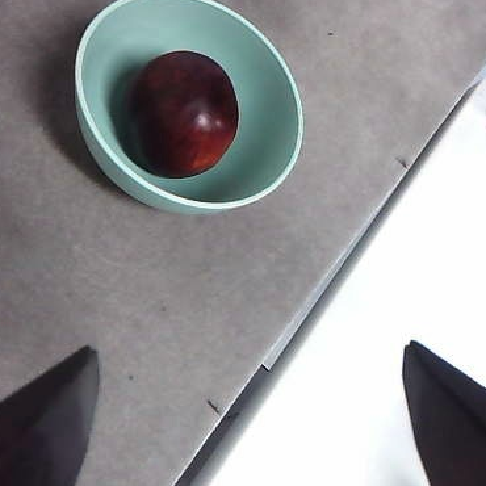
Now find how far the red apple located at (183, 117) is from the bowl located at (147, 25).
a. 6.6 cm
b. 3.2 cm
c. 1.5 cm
a

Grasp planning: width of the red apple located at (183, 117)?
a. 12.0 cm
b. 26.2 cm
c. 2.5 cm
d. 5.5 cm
d

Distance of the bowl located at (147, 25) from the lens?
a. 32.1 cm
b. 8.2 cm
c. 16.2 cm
a

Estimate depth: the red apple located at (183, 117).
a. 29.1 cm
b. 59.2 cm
a

